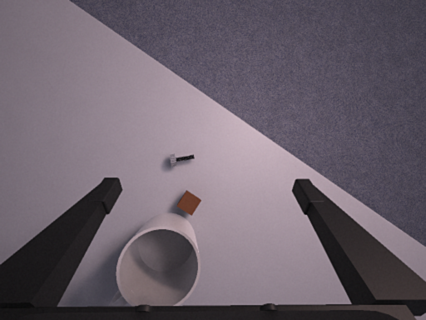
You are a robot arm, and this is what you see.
Taking depth into account, the bolt @ x=179, y=158 and the block @ x=189, y=203 are 68 millimetres apart.
The mug @ x=159, y=263 lies at roughly 281 millimetres from the camera.
The extra depth of pixel x=307, y=98 over the block @ x=189, y=203 is 900 millimetres.
In this image, the depth of the bolt @ x=179, y=158 is roughly 293 millimetres.
With pixel x=110, y=221 set to zero depth, pixel x=223, y=43 sits at 848 millimetres.
Of pixel x=35, y=207 and pixel x=323, y=150, the one farther from the camera is pixel x=323, y=150.
